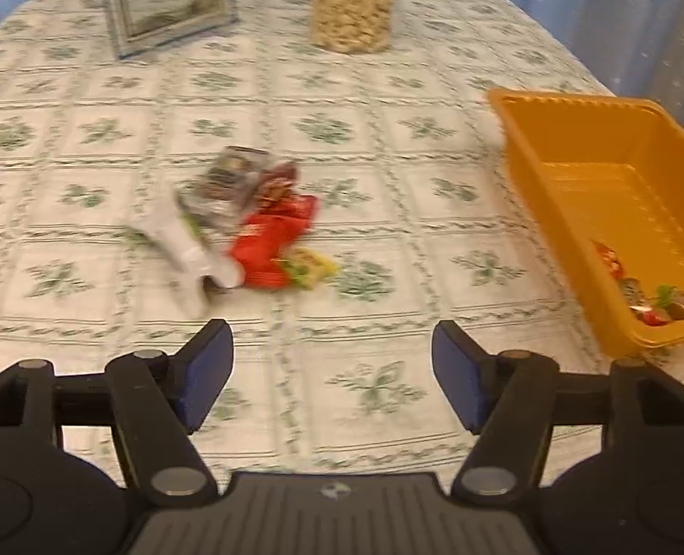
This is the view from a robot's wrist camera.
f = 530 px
Q1. From the camera's point of view, which is nearer: the orange tray at (561, 107) or pixel (531, 426)? Return JSON.
A1. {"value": "pixel (531, 426)"}

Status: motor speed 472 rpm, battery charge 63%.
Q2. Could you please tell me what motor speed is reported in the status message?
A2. The reported motor speed is 472 rpm.

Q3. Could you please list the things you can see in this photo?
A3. I can see a patterned tablecloth, a pile of colourful wrappers, an orange tray with a few small items in it, part of a picture frame, a container of small beige pieces, and a black gripper.

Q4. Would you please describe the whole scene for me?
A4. A table is covered with a pale cloth printed with green leafy sprigs in a grid, and a small pile of shiny, colourful wrapped items lies on it. An orange tray with a few more colourful items stands to the right, while part of a frame and a container of beige pieces are at the back. The two jaws of a black gripper are open in the foreground.

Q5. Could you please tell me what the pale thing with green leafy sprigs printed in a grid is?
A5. It is a tablecloth spread over the table.

Q6. Need the closer of pixel (532, 440) and pixel (421, 175) to the camera. Return JSON.
A6. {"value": "pixel (532, 440)"}

